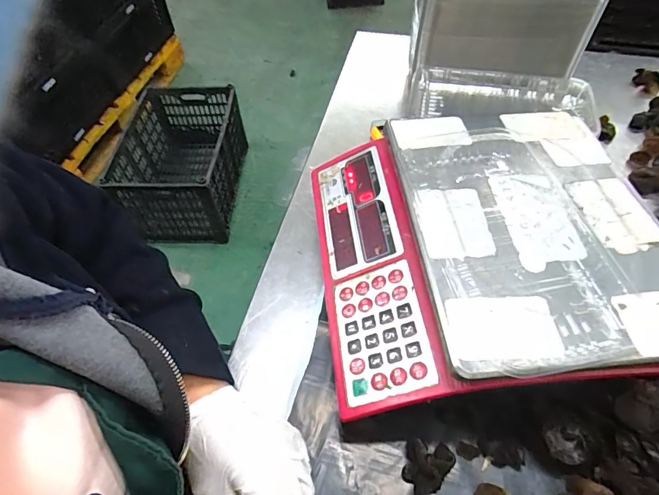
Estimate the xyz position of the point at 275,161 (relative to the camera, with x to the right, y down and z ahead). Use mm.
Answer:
(-217, -342, 1691)

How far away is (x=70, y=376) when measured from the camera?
0.753 ft

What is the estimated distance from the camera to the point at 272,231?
1.505 meters

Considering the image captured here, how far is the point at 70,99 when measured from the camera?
1.692m

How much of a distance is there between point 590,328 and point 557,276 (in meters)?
0.048

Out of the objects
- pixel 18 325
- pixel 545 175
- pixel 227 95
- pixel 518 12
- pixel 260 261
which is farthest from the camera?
pixel 227 95

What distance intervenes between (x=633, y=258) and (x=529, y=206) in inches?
3.62

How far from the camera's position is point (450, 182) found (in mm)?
409

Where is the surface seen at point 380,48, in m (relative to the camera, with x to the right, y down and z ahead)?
(0.098, -0.385, 0.819)

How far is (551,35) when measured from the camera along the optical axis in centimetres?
58.2

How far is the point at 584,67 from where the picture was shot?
27.07 inches

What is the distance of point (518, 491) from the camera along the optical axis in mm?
349

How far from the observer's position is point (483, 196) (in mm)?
399

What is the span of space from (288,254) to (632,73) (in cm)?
62.8

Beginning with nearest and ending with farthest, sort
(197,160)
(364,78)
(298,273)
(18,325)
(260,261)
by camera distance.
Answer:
(18,325) → (298,273) → (364,78) → (260,261) → (197,160)

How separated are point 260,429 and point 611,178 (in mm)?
401

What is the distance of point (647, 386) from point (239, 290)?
113.8 centimetres

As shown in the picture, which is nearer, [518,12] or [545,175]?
[545,175]

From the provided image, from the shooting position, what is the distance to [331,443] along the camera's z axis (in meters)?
0.377

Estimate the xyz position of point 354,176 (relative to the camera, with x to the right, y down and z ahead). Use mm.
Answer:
(29, -83, 491)

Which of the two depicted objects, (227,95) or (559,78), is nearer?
(559,78)

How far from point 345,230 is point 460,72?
0.338 m

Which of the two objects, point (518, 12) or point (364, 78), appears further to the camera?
point (364, 78)
